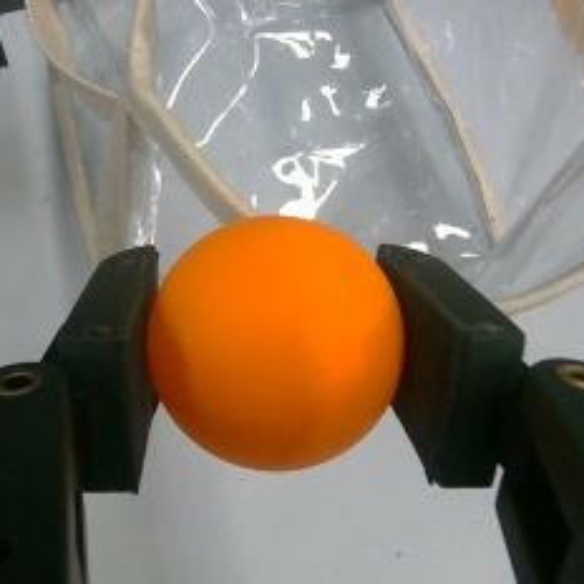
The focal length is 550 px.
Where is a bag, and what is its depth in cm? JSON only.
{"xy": [474, 129], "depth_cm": 34.8}
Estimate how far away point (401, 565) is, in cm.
28.5
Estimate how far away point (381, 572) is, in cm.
28.5
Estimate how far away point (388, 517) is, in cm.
29.2
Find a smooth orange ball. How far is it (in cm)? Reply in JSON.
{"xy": [275, 325], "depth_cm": 8.5}
